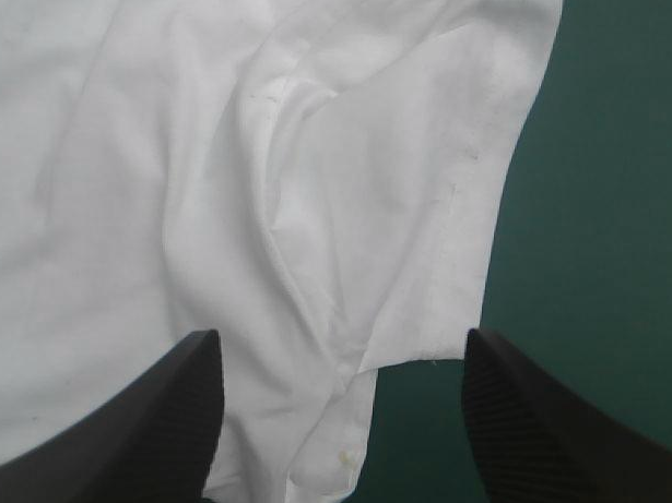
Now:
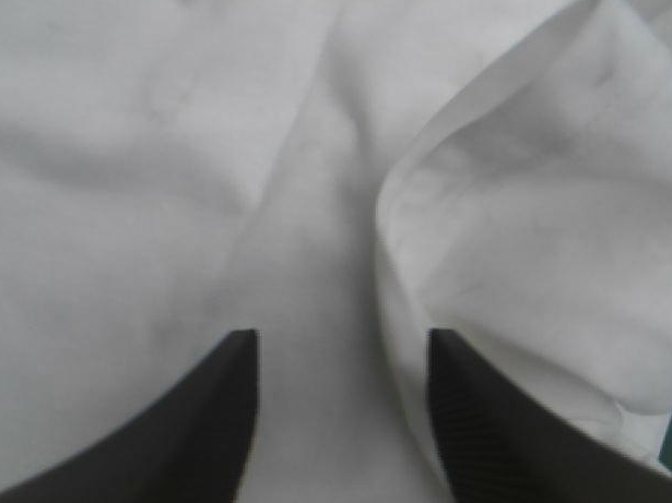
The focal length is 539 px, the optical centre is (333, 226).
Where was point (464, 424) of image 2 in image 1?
on the gripper
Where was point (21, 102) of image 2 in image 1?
out of view
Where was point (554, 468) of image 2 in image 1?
on the gripper
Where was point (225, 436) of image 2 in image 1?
on the gripper
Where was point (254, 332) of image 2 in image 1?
on the gripper
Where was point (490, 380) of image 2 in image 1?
on the gripper
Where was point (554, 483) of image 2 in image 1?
on the gripper
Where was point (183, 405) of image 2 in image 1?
on the gripper
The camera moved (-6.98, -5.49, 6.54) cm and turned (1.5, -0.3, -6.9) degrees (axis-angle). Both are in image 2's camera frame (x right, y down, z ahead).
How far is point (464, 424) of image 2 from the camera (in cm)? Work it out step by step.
Same point in image 1: it moves with the camera, so can't triangulate
Estimated depth ≈ 9.4 cm
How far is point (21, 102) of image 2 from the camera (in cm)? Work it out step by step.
Same point in image 1: out of view, so can't triangulate
Estimated depth ≈ 16.1 cm
